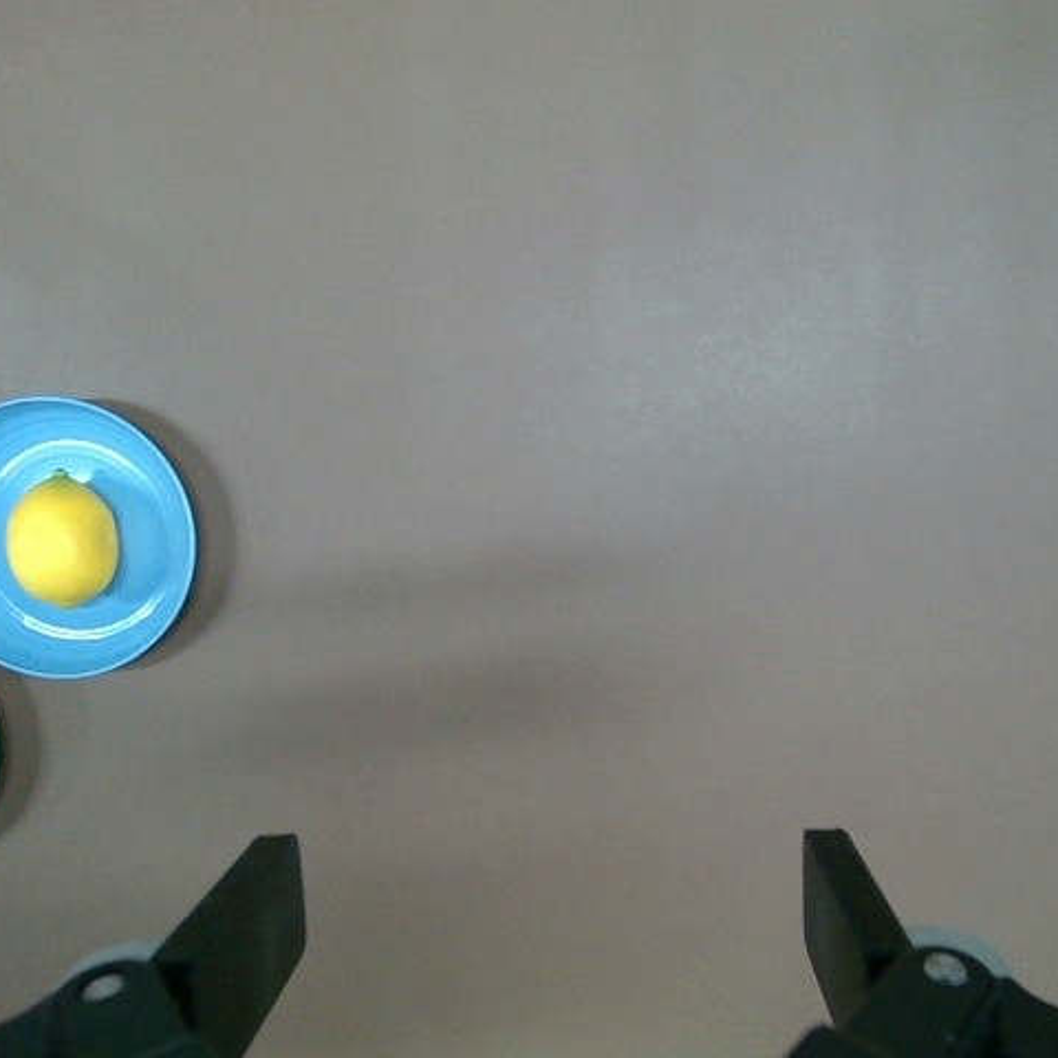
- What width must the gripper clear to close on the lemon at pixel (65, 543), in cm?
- roughly 7.7 cm
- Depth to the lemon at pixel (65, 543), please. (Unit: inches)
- roughly 21.7 in
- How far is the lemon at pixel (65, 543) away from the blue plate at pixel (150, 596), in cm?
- roughly 7.1 cm
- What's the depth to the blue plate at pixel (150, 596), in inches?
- roughly 23.8 in
